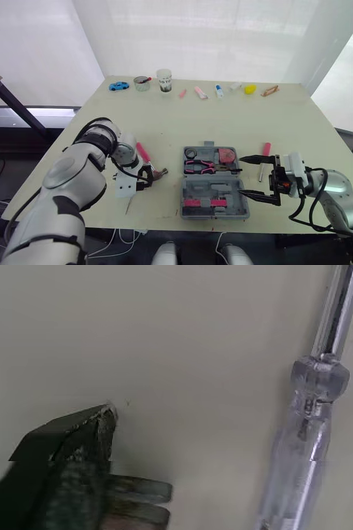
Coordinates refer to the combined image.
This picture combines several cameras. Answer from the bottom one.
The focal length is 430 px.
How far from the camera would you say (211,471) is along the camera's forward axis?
10.4 cm

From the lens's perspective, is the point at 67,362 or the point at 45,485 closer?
the point at 45,485

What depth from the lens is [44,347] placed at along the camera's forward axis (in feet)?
0.32

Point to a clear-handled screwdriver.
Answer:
(311, 468)

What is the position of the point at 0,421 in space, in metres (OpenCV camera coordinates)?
(-0.041, 0.006, 0.104)

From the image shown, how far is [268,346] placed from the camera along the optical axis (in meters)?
0.09

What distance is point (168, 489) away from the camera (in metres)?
0.10

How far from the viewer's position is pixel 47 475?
6.9 cm

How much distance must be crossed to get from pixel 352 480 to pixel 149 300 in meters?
0.07

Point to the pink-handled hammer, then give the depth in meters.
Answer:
(139, 503), 0.105 meters

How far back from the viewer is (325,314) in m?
0.09

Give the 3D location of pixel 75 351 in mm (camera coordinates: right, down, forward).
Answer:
(-23, -10, 98)

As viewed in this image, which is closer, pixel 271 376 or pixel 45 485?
pixel 45 485

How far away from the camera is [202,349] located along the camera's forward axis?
0.10 metres

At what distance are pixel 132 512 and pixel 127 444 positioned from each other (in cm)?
1.6

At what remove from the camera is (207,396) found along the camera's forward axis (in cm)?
9.9

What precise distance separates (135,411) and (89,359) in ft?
0.05

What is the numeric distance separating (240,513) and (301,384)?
36 millimetres
